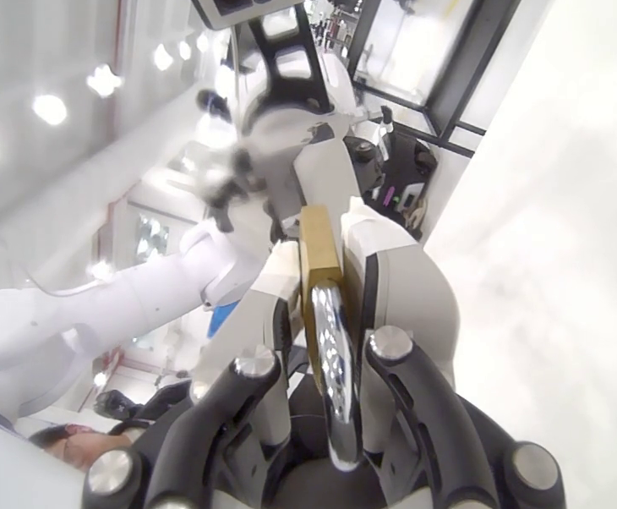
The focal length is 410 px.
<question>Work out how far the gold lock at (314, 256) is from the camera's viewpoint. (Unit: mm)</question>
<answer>approx. 115 millimeters</answer>
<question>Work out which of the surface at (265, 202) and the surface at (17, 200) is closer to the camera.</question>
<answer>the surface at (265, 202)</answer>
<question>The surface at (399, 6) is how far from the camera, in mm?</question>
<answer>approx. 4281 millimeters</answer>
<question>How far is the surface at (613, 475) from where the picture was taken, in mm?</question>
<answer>approx. 209 millimeters</answer>
